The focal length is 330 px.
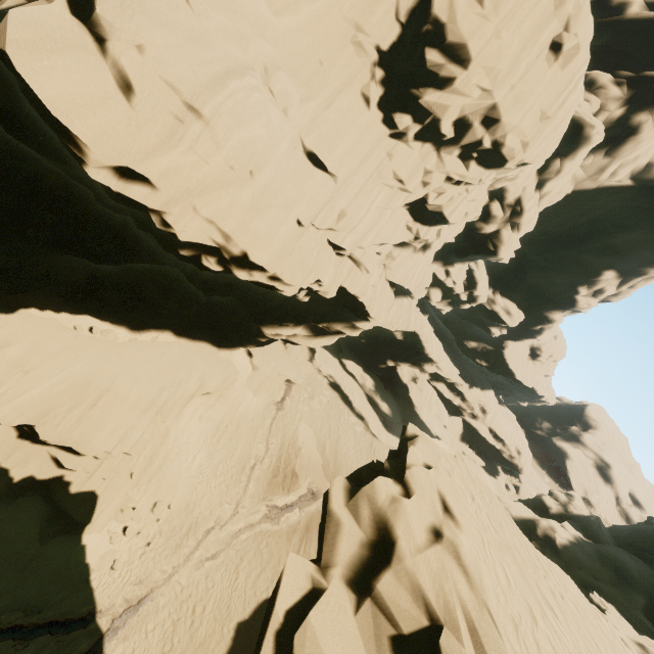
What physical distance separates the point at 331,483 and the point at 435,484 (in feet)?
8.36

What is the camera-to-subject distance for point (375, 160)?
560 inches

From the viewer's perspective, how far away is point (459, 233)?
25.7 metres

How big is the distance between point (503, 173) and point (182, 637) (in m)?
30.0

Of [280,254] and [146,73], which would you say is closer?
[146,73]

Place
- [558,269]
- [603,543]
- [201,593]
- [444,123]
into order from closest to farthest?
1. [444,123]
2. [201,593]
3. [603,543]
4. [558,269]

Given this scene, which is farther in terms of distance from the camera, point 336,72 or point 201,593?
point 201,593

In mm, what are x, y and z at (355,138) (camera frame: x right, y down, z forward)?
(1125, -7545, 13086)

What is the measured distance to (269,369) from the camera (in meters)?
30.7

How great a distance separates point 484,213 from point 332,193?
54.2 feet

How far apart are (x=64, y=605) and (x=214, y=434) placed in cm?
1152

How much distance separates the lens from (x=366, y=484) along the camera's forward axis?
23.6 ft

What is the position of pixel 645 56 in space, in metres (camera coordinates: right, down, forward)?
(24.46, -20.77, 25.12)

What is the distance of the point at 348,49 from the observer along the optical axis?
12352 mm

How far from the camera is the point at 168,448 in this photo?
21812 millimetres

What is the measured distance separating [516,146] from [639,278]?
3586 centimetres

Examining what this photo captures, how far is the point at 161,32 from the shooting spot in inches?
235

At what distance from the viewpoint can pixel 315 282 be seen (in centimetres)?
1312

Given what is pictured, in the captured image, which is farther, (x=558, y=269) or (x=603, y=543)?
(x=558, y=269)

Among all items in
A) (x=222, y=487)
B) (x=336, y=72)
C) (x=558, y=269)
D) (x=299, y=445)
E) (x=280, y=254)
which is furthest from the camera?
(x=558, y=269)

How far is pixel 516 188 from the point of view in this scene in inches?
910

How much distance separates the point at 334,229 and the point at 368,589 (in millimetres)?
11897

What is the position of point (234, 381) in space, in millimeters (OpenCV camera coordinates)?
(-7534, 4454, 26641)
